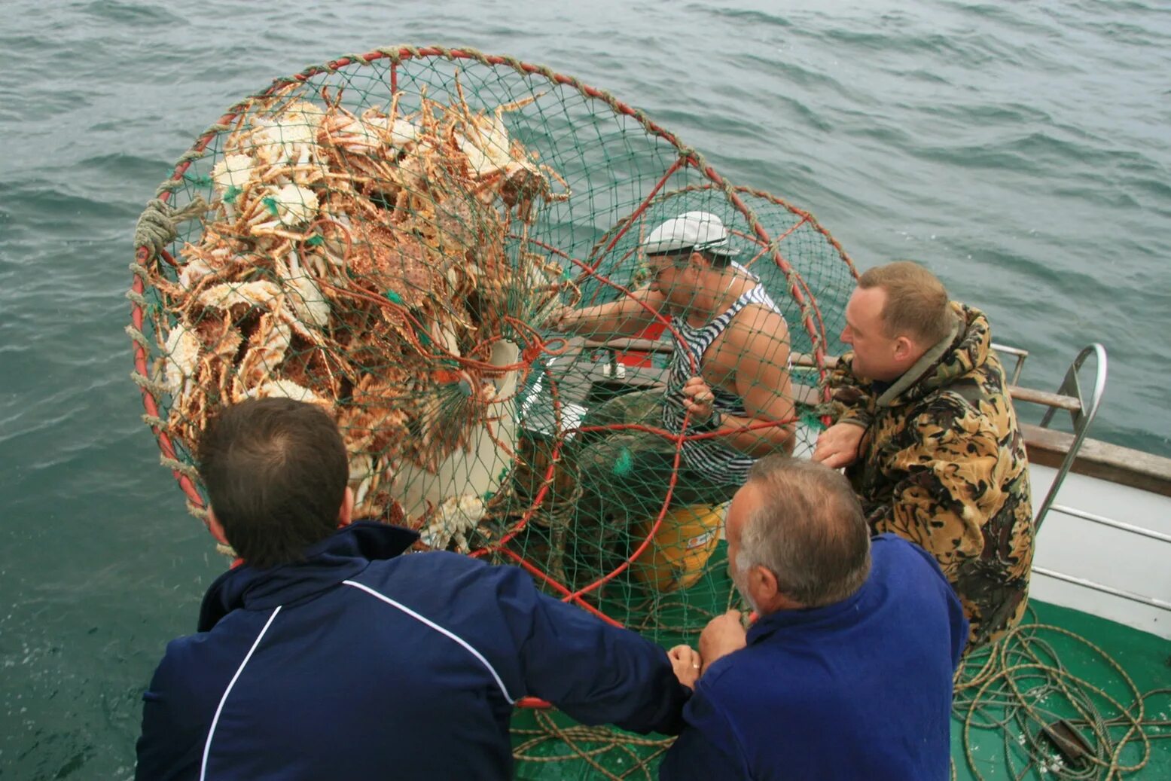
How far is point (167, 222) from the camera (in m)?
2.35
